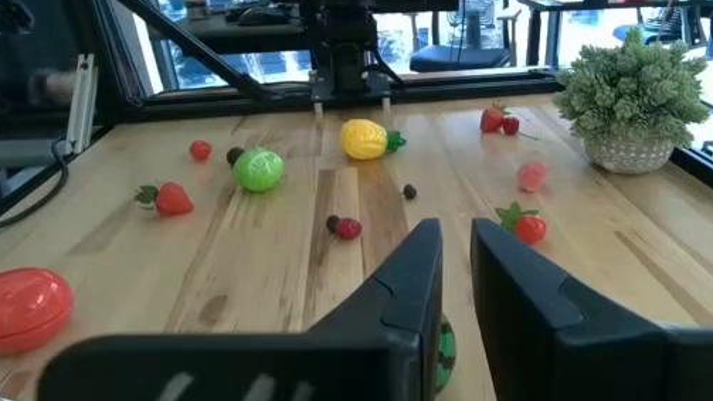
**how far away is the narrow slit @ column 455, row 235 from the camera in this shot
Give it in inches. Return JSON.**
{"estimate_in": 16}

